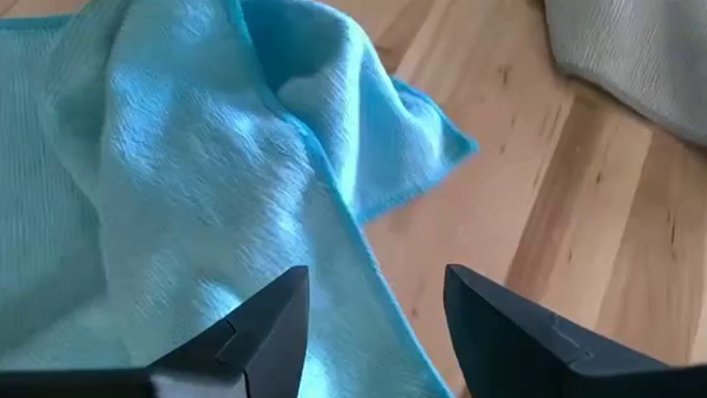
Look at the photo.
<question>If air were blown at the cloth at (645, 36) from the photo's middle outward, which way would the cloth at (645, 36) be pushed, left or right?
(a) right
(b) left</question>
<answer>a</answer>
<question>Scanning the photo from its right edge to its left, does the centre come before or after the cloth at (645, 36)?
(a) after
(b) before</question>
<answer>a</answer>
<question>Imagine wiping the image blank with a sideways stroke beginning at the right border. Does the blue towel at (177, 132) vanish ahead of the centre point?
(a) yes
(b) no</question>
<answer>b</answer>
